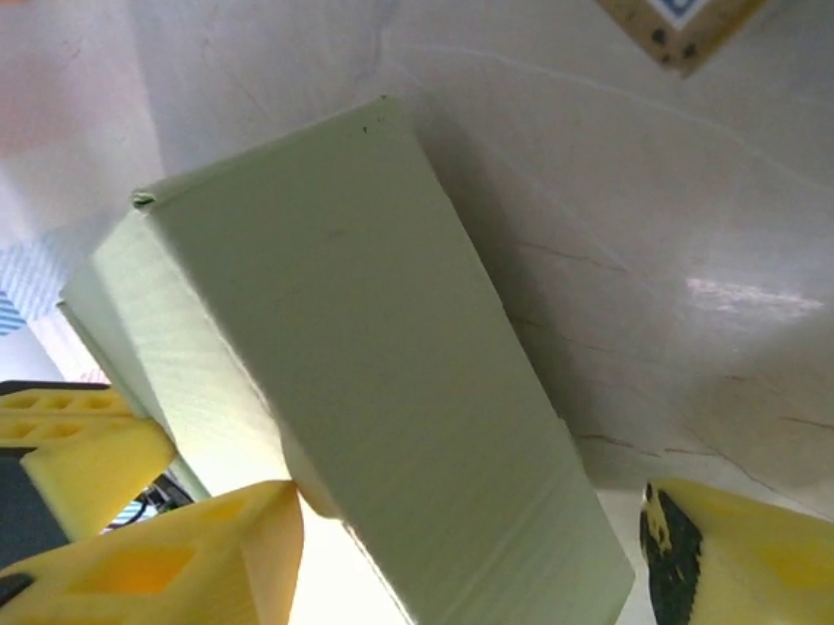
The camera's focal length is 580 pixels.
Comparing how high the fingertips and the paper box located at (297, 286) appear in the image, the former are lower.
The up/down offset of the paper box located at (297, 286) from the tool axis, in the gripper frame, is 3.9 cm up.
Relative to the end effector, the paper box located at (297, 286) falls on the left.
